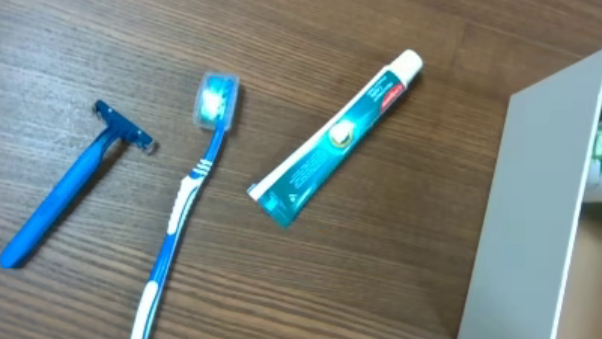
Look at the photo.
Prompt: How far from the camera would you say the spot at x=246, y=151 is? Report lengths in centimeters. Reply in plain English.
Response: The spot at x=246, y=151 sits about 32.5 cm away.

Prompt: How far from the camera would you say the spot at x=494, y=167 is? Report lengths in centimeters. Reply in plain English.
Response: The spot at x=494, y=167 sits about 34.4 cm away.

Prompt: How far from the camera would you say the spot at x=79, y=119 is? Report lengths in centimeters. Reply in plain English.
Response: The spot at x=79, y=119 sits about 31.5 cm away.

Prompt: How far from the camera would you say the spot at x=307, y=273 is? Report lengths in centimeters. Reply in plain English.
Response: The spot at x=307, y=273 sits about 31.8 cm away.

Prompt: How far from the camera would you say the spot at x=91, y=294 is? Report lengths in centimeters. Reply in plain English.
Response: The spot at x=91, y=294 sits about 30.2 cm away.

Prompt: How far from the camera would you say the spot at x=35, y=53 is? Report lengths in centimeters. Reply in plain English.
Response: The spot at x=35, y=53 sits about 31.8 cm away.

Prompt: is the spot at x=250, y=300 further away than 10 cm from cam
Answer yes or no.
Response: Yes

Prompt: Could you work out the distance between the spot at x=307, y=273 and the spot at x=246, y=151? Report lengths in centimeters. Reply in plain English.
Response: It's about 9.0 cm.

